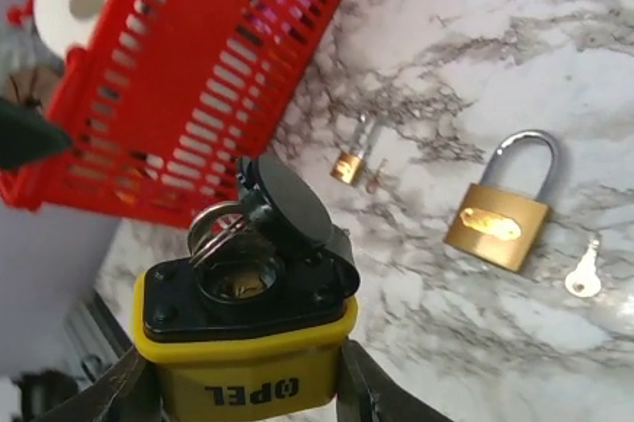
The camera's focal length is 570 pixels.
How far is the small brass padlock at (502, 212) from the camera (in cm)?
41.7
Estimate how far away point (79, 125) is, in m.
0.51
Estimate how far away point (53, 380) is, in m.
0.67
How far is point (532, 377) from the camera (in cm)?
37.9
